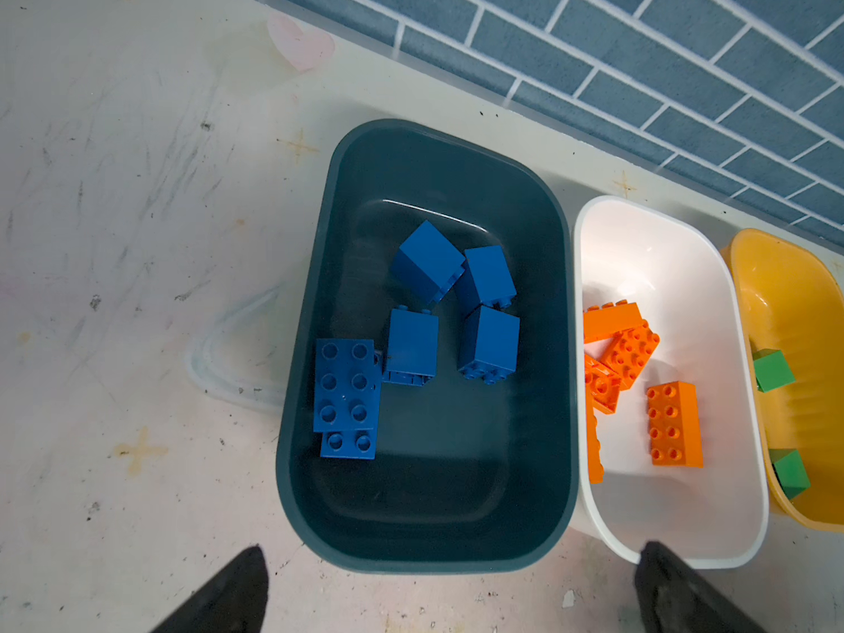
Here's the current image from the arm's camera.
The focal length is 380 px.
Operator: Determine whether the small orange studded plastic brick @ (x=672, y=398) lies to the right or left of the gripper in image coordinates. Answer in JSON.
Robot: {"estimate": "right"}
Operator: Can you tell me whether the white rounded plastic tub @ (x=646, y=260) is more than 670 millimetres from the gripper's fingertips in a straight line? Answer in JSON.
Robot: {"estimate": false}
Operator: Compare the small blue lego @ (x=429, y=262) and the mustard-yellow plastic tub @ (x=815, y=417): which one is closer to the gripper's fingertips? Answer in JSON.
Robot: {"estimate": "small blue lego"}
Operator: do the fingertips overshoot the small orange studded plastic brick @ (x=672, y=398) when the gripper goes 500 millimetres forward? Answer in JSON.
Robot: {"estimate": true}
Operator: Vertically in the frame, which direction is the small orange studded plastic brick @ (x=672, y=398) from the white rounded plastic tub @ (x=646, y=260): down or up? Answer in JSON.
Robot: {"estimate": "down"}
